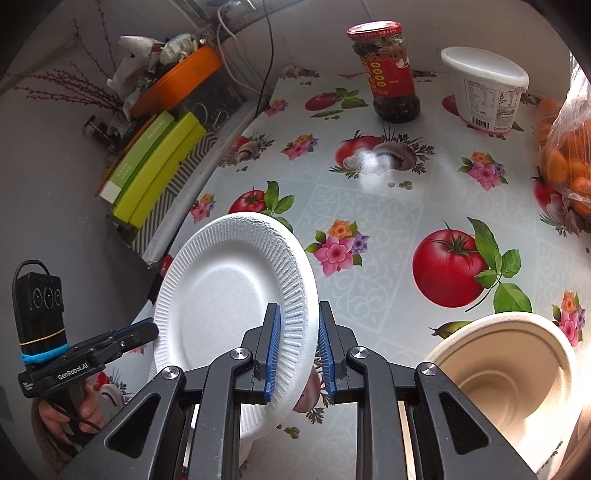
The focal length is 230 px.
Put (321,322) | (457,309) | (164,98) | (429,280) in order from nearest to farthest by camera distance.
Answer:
(321,322) < (457,309) < (429,280) < (164,98)

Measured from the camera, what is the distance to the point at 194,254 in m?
0.19

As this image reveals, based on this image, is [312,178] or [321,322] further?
[312,178]

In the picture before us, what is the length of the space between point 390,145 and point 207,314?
0.27 meters

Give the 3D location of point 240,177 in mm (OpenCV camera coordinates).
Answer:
(-86, -117, 341)

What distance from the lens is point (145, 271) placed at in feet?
3.33

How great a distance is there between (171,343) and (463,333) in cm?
22.7

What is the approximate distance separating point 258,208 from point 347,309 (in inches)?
6.76

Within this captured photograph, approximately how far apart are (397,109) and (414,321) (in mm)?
248

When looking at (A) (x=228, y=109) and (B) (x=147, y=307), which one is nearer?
(B) (x=147, y=307)

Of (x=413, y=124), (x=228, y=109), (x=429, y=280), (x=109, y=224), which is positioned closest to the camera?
(x=429, y=280)

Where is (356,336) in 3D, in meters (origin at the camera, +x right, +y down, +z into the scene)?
(0.049, 0.068, 0.169)

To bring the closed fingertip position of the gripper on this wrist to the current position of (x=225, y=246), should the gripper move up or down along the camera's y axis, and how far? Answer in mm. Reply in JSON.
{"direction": "up", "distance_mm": 41}

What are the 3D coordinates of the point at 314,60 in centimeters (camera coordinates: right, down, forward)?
(4.0, -40.6, 35.8)

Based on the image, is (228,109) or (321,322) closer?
(321,322)

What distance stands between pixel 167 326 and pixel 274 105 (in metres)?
0.45

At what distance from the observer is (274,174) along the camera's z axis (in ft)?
1.00

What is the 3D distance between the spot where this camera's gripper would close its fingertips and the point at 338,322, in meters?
0.07

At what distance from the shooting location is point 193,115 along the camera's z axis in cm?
43.0

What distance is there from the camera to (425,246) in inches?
6.80

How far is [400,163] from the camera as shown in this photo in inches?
8.57

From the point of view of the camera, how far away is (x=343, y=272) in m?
0.20

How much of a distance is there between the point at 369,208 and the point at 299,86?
0.37 m

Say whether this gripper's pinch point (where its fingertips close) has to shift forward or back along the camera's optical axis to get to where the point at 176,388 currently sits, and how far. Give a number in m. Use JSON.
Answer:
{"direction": "back", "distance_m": 0.071}

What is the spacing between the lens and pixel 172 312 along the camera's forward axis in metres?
0.19

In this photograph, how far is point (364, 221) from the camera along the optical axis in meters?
0.21

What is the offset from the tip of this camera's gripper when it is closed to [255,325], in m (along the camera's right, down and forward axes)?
(-0.027, 0.012, 0.012)
